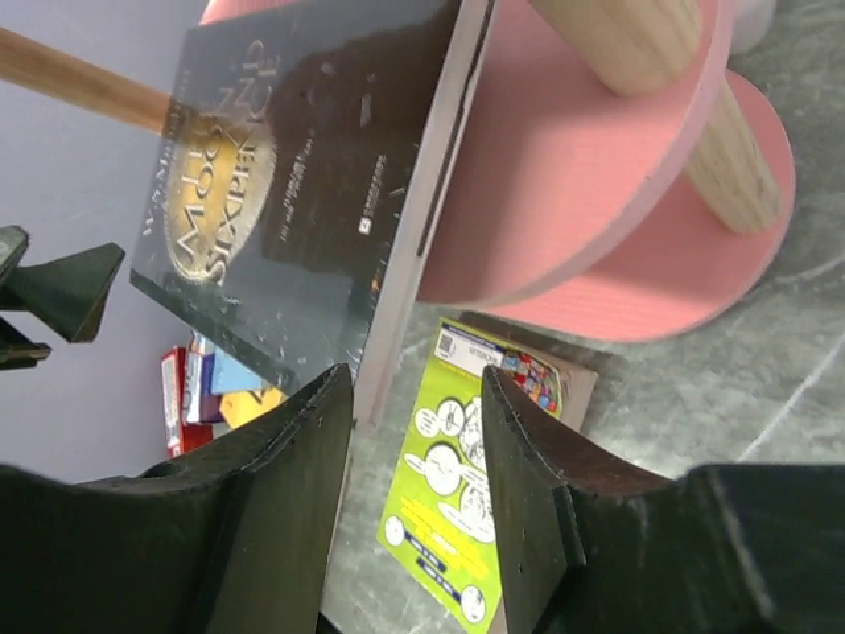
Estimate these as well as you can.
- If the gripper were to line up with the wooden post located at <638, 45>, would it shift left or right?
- Right
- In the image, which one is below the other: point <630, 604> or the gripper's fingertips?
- Point <630, 604>
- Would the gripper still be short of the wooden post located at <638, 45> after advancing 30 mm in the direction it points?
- Yep
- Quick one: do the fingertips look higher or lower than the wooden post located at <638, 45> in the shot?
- Lower
